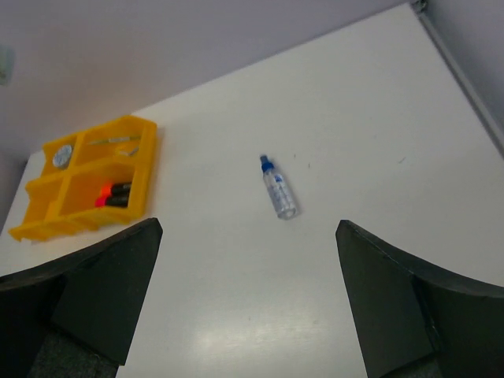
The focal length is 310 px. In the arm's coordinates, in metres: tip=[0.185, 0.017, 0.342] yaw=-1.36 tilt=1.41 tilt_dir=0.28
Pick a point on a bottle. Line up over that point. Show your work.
Bottle: at (280, 196)
Going straight down, the gripper lands at: (352, 314)
Gap right in the image: about -0.085 m
Gap up in the image: about 0.180 m
Image right, in the arm's axes = (cos(yaw), sin(yaw)) = (cos(-1.36), sin(-1.36)) = (0.209, -0.978)
Image up, in the arm's axes = (-sin(yaw), cos(yaw)) = (0.978, 0.209)
Move = gap right * image right + gap up * image up = -0.085 * (0.209, -0.978) + 0.180 * (0.978, 0.209) = (0.158, 0.121) m
Goal = tip + move = (0.185, 0.017) + (0.158, 0.121) = (0.343, 0.138) m
Length of the move = sqrt(0.158^2 + 0.121^2) = 0.199 m
Lined up before the move (within 0.02 m)? 0.199 >= 0.02, so no
